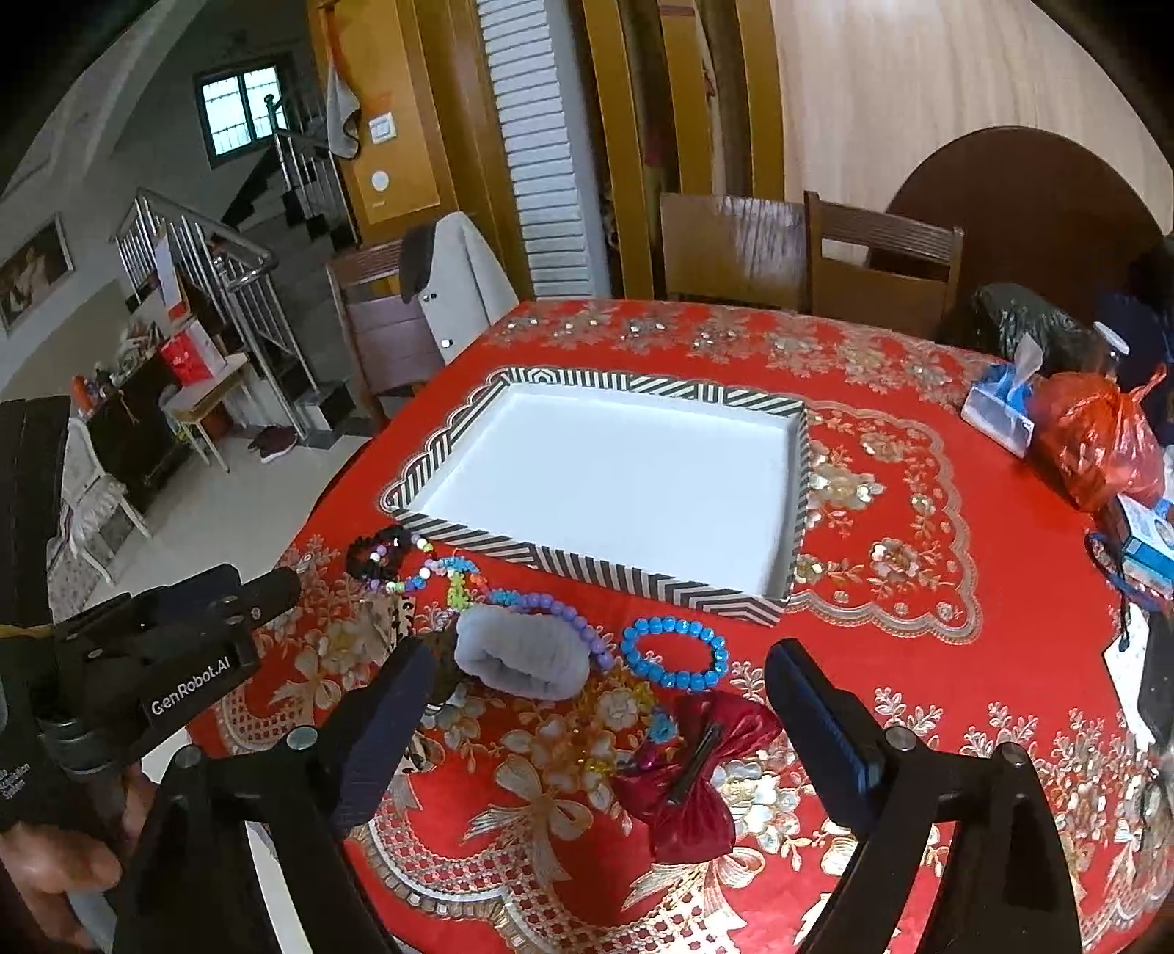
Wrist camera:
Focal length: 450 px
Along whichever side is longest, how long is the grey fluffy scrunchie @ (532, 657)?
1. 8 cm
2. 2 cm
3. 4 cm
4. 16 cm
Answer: 1
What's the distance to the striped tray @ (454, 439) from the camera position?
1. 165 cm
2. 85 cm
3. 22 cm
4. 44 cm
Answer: 4
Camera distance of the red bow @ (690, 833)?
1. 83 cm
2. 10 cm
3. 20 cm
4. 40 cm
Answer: 3
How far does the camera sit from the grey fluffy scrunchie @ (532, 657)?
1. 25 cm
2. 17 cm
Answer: 1
